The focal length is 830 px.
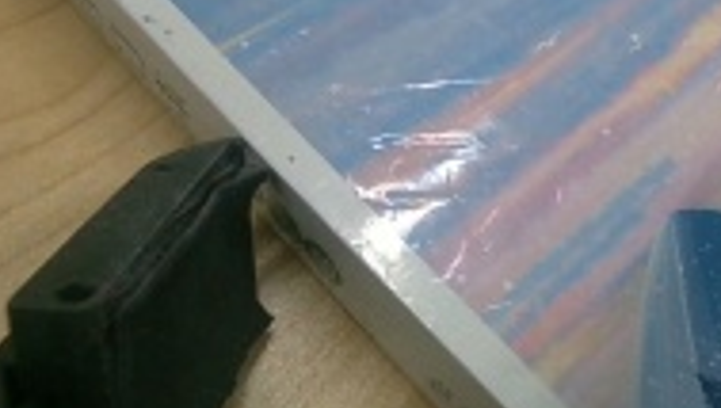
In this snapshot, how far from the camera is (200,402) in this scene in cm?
7.7

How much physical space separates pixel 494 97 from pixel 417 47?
12mm

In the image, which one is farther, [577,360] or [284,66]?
[284,66]

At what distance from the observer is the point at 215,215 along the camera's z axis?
0.078 m

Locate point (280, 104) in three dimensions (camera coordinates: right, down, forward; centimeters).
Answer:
(-0.9, -1.2, 10.3)

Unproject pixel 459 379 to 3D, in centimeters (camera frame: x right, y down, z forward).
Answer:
(1.1, 1.9, 9.3)

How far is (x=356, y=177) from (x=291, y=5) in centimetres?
2.6

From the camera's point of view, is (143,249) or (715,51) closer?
(143,249)

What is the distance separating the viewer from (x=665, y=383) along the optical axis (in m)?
0.082

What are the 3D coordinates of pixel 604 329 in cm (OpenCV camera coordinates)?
(2.6, 1.3, 8.5)

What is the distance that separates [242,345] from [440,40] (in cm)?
4.9

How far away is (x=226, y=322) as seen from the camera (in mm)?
82

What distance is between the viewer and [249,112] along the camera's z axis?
4.01 inches

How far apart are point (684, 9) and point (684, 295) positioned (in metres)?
0.051

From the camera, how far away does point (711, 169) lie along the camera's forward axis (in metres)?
0.095

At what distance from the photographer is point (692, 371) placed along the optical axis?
0.273 feet

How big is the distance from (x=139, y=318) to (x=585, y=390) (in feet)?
0.142

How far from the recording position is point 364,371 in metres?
0.105

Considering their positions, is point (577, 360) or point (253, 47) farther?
point (253, 47)

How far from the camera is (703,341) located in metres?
0.085
